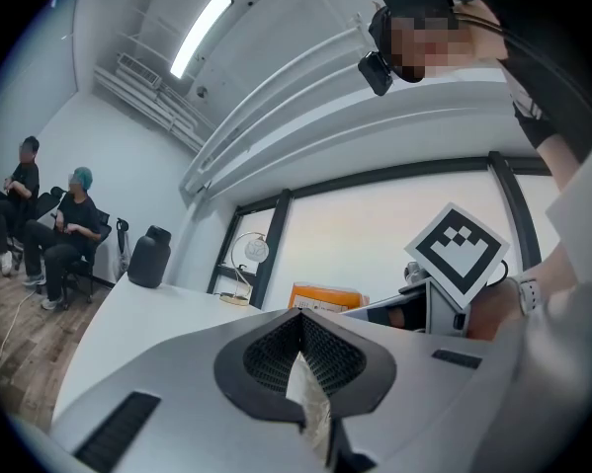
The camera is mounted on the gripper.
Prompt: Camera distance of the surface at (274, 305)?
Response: 112.3 cm

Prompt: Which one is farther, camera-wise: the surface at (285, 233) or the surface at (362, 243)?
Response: the surface at (285, 233)

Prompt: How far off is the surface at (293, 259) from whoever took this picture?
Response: 118.2 cm

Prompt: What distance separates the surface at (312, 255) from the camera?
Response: 108.2 cm

